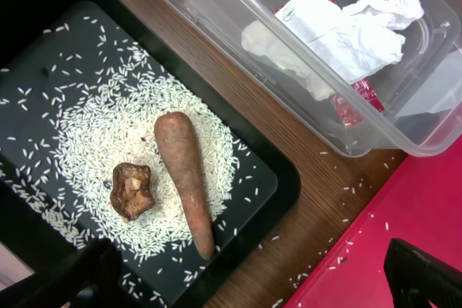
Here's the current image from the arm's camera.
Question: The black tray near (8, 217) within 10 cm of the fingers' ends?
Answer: no

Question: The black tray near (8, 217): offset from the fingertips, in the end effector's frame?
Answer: left 19.5 cm; down 7.0 cm; forward 10.4 cm

